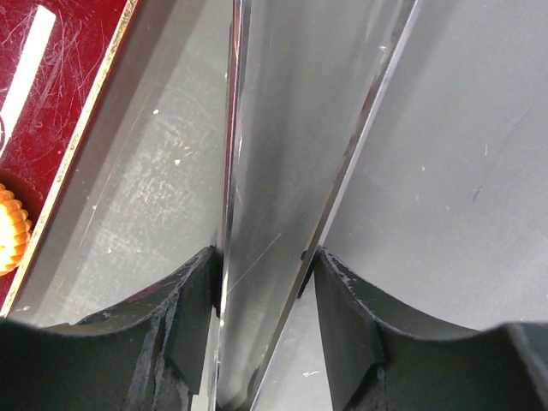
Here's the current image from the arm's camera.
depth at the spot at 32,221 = 140 mm
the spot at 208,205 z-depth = 145 mm
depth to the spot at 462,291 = 162 mm
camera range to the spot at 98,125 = 133 mm
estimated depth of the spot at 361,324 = 75 mm
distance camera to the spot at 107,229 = 148 mm
